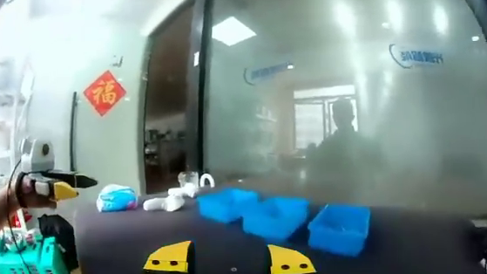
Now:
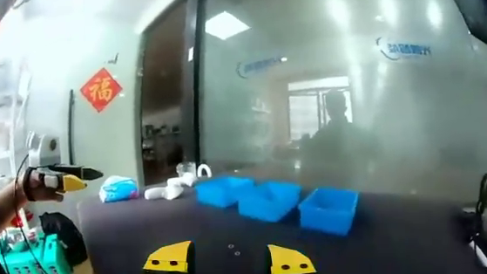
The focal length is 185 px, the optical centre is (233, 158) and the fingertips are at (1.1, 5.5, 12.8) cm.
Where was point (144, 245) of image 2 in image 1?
[140, 258]
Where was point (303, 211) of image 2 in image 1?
[313, 231]
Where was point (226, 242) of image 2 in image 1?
[229, 262]
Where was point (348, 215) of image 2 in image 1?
[360, 237]
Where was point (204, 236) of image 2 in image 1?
[205, 246]
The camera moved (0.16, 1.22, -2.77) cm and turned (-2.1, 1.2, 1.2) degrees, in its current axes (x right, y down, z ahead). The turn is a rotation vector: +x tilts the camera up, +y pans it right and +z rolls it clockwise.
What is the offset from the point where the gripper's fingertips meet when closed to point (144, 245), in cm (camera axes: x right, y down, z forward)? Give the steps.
Match in image 1: (140, 258)
Lens distortion: too large to triangulate
Depth by eye ~ 29.2 cm
Right of the camera ~ -16.9 cm
Down from the camera ~ 16.5 cm
Offset = (right, down, depth) - fingertips = (-16.9, 16.5, 29.2) - (1.1, 5.5, 12.8) = (-18.0, 11.0, 16.4) cm
Would the fingertips close on that exact spot? no
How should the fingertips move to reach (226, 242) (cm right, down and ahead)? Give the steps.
Match in image 1: (229, 262)
Lens distortion: too large to triangulate
Depth by eye ~ 32.1 cm
Right of the camera ~ -1.4 cm
Down from the camera ~ 15.6 cm
Offset = (right, down, depth) - fingertips = (-1.4, 15.6, 32.1) - (1.1, 5.5, 12.8) = (-2.5, 10.1, 19.3) cm
Would the fingertips close on that exact spot? no
